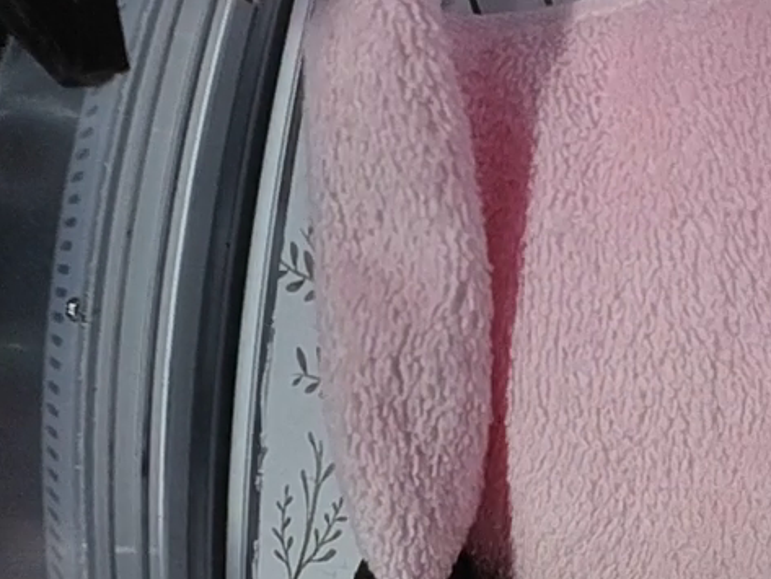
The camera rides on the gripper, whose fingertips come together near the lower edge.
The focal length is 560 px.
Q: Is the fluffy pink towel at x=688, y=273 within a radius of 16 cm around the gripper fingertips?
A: Yes
